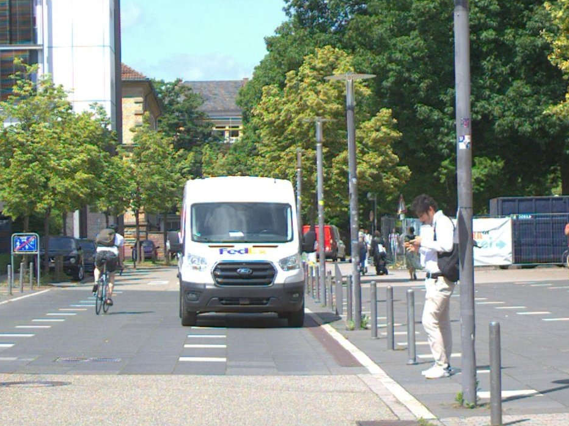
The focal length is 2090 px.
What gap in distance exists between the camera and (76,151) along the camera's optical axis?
61624mm

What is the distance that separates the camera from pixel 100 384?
65.0 ft

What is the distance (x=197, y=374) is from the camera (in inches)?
832

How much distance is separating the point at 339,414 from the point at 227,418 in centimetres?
107

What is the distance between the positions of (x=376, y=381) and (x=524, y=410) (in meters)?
3.43

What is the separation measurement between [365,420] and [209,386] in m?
3.81

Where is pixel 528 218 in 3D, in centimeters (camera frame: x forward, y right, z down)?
(7729, 895, 20)

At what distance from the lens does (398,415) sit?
54.6 ft

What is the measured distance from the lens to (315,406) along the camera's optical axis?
1742 centimetres

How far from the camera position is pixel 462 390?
19.1 m

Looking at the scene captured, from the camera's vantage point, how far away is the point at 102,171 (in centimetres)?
6936

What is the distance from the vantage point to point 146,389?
19.3 m

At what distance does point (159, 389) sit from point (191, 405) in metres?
1.78

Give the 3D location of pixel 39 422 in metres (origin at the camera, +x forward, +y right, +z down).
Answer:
(15.89, -1.87, 1.59)

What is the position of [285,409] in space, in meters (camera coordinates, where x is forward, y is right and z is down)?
(17.31, 0.01, 1.61)

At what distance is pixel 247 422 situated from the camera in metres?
16.1
